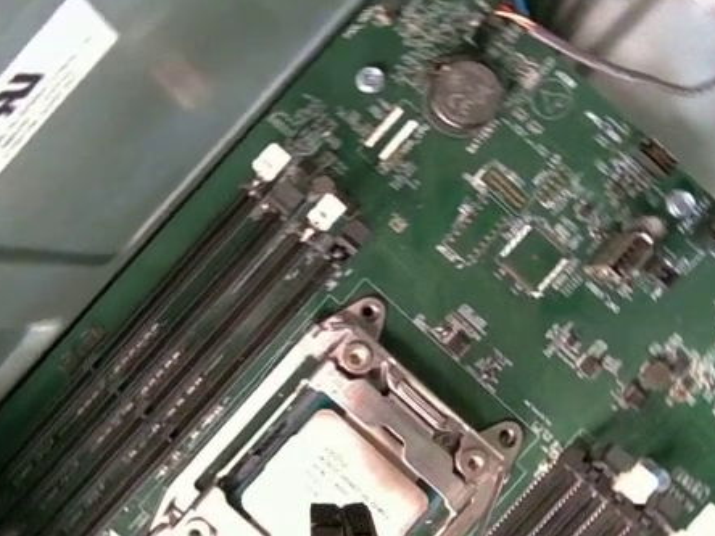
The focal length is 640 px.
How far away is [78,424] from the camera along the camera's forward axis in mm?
182

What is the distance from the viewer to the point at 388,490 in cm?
18.4

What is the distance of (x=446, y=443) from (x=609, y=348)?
0.189 ft

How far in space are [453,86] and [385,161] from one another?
2.9cm

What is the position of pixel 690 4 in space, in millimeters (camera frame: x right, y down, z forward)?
(109, -87, 219)

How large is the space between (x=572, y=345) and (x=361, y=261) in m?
0.07

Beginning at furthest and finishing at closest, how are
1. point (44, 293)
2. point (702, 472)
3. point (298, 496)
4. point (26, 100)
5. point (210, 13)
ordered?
point (702, 472) > point (298, 496) > point (44, 293) > point (210, 13) > point (26, 100)

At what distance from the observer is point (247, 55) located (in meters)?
0.15

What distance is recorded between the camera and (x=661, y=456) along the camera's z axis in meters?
0.20

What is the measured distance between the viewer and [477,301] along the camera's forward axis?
19.6cm

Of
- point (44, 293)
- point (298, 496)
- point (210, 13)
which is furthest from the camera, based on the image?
point (298, 496)

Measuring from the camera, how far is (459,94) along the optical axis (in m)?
0.19

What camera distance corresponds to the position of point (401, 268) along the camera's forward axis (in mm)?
194

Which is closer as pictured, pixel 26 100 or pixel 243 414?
pixel 26 100

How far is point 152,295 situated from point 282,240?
0.137 ft

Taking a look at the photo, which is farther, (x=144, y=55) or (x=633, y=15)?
(x=633, y=15)

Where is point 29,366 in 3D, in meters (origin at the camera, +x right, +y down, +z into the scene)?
(-0.100, 0.030, 0.185)

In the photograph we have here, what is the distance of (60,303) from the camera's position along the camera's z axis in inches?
6.46

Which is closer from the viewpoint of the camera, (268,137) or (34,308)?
(34,308)

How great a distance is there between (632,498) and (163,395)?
5.32 inches

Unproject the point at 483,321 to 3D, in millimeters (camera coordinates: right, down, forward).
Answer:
(38, 16, 196)

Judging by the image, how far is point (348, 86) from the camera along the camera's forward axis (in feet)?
0.63

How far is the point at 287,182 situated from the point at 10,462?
0.387 ft
